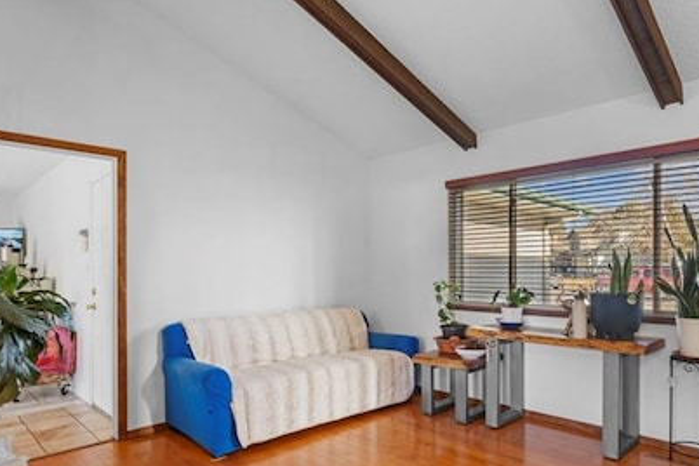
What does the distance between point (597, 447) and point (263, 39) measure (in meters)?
3.85

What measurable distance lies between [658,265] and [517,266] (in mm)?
1120

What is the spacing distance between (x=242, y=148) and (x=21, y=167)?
2.73 m

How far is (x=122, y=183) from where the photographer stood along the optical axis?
149 inches

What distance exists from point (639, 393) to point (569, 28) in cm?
244

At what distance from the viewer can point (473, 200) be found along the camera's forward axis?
4.35m

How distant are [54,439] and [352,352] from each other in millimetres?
2311

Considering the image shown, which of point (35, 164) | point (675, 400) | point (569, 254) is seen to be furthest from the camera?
point (35, 164)

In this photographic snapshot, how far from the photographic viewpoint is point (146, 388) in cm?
378

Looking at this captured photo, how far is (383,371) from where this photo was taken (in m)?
4.07

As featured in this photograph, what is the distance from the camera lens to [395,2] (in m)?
3.23

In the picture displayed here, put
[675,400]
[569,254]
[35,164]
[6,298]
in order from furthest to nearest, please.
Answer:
[35,164] > [569,254] > [675,400] > [6,298]

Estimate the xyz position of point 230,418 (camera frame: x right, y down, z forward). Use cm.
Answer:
(-76, 122, 322)

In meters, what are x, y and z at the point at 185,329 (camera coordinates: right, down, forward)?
(-1.22, 0.74, 3.82)

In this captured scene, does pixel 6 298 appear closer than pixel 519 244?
Yes

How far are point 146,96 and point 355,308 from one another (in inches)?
102

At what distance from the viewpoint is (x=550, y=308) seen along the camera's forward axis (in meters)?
3.72

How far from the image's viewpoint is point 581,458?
2887 mm

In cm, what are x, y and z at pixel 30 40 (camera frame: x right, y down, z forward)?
(-203, -122, 355)

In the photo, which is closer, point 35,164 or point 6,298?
point 6,298

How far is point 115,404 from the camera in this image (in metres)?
3.65

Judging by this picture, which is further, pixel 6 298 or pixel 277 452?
pixel 277 452

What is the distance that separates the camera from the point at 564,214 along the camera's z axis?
3668mm
